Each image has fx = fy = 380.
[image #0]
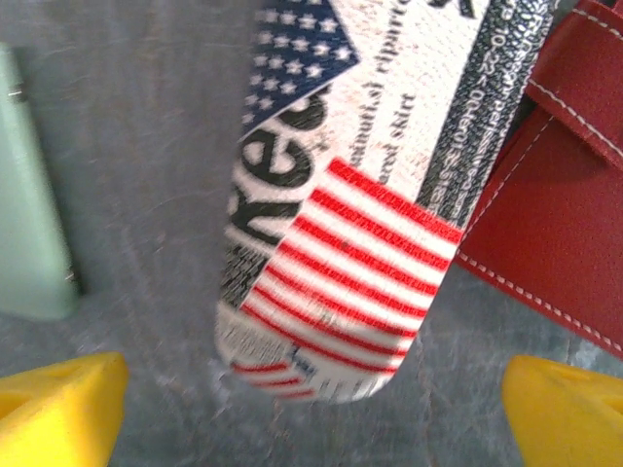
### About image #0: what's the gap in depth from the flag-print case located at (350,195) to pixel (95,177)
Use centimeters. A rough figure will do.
6

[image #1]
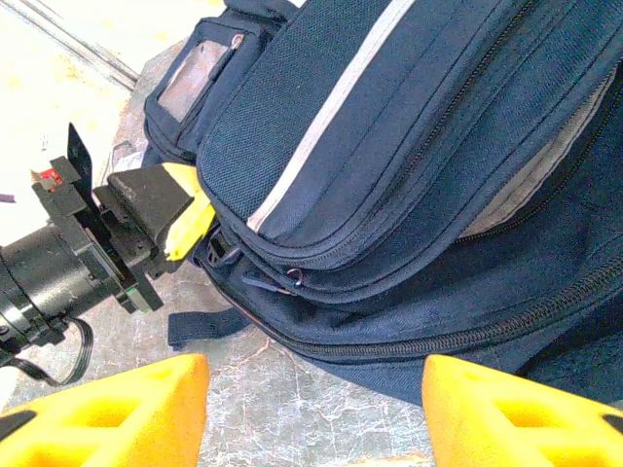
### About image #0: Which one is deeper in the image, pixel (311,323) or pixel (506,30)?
pixel (311,323)

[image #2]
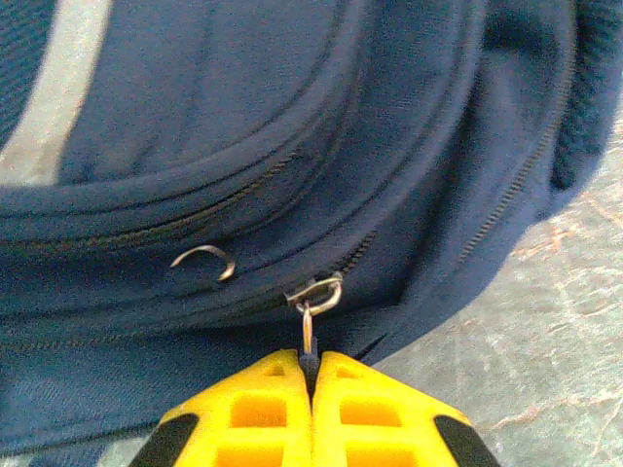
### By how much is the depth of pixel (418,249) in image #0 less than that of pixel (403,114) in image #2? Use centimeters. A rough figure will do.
3

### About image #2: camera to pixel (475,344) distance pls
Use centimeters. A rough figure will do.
16

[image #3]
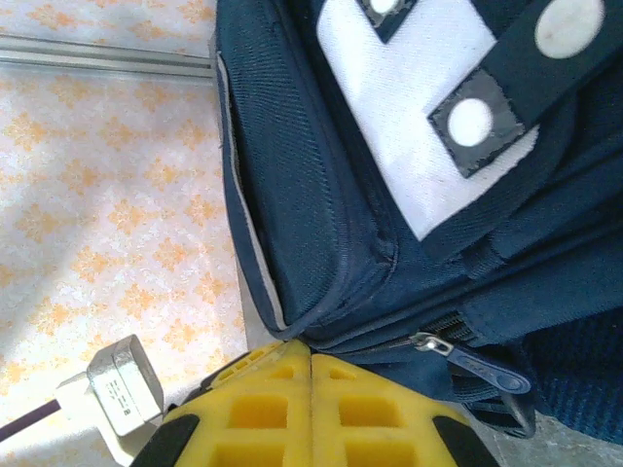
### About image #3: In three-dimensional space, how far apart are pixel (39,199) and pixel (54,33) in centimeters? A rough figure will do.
25

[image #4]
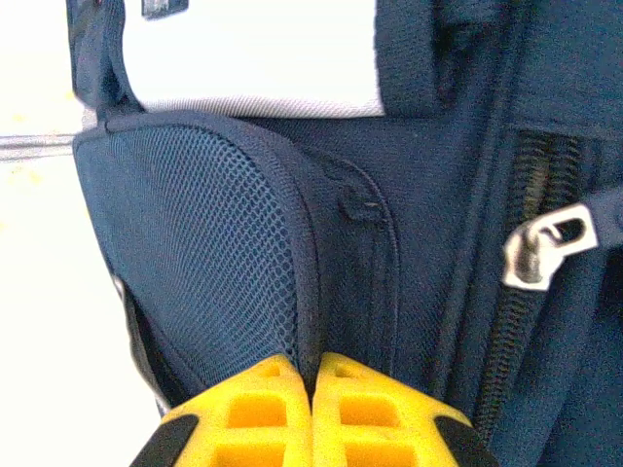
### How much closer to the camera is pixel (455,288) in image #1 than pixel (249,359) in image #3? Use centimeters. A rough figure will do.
6

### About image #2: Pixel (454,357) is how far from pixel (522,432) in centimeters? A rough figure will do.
4

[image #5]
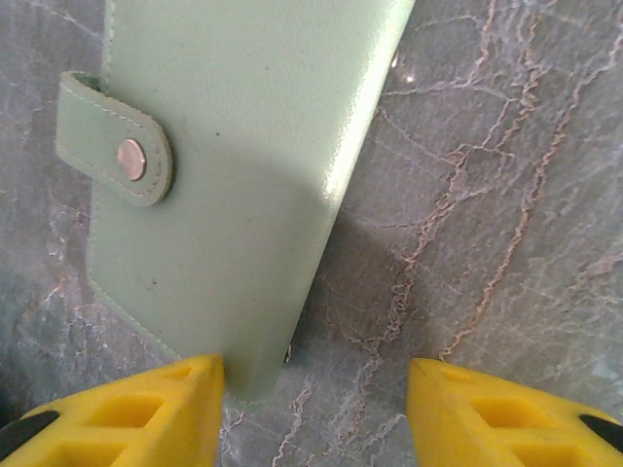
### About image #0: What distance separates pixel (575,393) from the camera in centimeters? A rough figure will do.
7

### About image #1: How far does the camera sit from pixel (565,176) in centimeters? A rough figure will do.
20

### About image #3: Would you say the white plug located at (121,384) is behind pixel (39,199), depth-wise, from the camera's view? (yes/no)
No

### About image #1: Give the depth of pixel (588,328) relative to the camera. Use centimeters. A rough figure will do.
16

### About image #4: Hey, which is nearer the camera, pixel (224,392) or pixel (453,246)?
pixel (224,392)

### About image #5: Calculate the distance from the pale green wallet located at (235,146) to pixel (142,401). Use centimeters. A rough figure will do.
5

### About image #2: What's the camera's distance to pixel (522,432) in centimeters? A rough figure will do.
15

